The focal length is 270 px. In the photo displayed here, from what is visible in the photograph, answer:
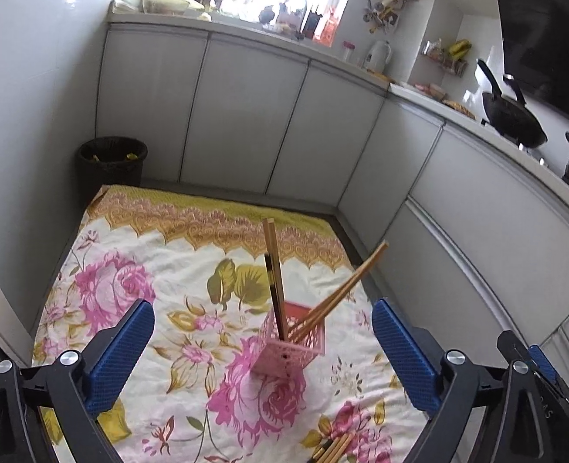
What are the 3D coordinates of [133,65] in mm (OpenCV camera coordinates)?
(-546, -615, 735)

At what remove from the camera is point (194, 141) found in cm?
100.6

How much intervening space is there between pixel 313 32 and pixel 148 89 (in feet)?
3.393

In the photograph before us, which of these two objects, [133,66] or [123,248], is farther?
[133,66]

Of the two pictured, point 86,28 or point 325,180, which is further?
point 325,180

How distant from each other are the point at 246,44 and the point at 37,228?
0.923 metres

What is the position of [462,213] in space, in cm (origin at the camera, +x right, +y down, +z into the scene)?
(57.2, -5.4, 72.1)

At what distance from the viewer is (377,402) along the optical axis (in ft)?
1.190

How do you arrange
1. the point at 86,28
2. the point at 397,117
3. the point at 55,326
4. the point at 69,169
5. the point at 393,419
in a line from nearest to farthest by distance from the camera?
1. the point at 55,326
2. the point at 393,419
3. the point at 86,28
4. the point at 69,169
5. the point at 397,117

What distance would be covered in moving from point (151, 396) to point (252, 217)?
1.524 ft

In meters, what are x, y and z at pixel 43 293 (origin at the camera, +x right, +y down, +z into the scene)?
(-0.695, 0.185, 0.532)

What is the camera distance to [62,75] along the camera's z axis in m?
0.456

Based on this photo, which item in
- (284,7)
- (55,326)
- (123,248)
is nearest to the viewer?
(55,326)

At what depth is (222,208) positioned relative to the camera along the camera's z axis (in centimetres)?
63.5

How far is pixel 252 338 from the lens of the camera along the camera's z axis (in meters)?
0.406

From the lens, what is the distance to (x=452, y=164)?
767 mm

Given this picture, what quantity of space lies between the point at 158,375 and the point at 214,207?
0.412m

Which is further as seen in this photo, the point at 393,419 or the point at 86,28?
the point at 86,28

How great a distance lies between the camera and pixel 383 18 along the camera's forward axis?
3.999 ft

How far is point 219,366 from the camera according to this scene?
0.345m

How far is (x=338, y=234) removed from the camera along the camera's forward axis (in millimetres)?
1358

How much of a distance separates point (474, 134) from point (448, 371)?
89.1cm

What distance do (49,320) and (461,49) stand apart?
201.3cm
